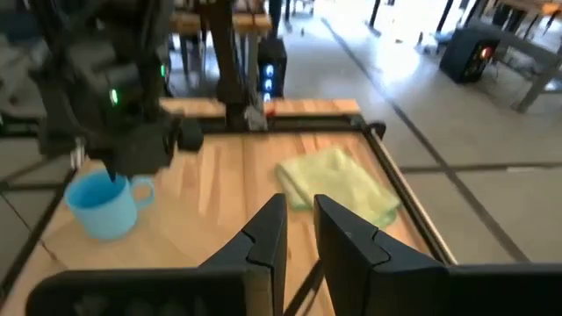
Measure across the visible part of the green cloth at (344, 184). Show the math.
True size ~ 27.6 cm
Edges: (275, 170), (393, 195)
Size in pixels = sqrt((393 - 275)**2 + (195 - 170)**2) = 121 px
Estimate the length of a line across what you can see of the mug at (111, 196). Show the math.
True size ~ 10.9 cm
Edges: (96, 172), (132, 228)
Size in pixels = sqrt((132 - 96)**2 + (228 - 172)**2) = 67 px
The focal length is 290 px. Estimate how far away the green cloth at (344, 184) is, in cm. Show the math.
Depth = focal length * true size / size in pixels = 290 * 27.6 / 121 = 66.1 cm
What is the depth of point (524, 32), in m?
3.103
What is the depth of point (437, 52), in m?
3.956
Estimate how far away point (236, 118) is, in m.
0.772
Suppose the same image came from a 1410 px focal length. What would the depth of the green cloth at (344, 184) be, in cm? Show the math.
Depth = focal length * true size / size in pixels = 1410 * 27.6 / 121 = 321.6 cm
